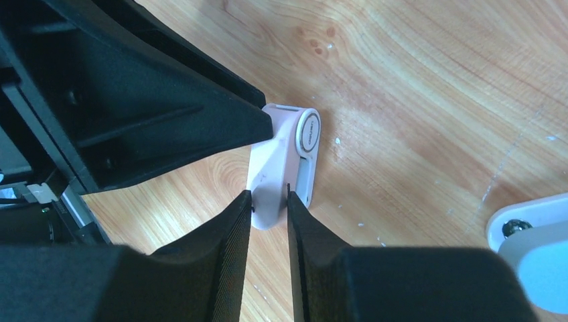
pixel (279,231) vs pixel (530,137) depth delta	0.070 m
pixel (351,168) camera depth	0.157 m
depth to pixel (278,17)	0.168 m
